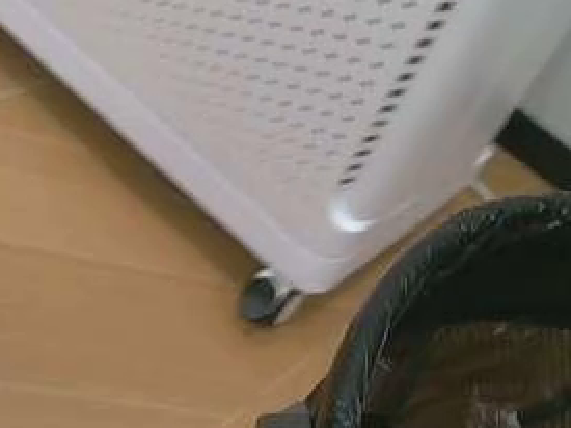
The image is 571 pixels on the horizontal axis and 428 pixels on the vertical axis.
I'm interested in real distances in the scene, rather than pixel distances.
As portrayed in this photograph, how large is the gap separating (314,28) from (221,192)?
18.0 cm

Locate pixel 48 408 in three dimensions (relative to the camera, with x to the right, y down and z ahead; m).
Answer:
(-0.172, 0.141, 0.589)

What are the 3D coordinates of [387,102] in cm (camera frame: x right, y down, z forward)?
(7.1, -7.8, 57.9)

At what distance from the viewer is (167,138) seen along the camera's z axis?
725 mm

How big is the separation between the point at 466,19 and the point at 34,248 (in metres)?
0.40

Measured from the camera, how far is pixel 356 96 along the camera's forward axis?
1.936 feet

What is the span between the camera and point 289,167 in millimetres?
650

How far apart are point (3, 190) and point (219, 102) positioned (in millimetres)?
216

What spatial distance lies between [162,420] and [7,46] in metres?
0.47

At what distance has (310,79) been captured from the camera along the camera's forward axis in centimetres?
60.9

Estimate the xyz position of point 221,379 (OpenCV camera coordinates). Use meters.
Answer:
(-0.053, 0.135, 0.666)

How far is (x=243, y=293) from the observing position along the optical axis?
2.301 feet

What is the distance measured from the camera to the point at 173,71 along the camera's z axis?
0.69 m

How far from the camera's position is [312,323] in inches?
29.57

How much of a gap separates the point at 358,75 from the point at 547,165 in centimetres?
57.9

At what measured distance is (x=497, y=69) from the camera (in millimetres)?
633

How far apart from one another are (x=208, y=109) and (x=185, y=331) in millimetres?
187

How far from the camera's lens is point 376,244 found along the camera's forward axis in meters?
0.73
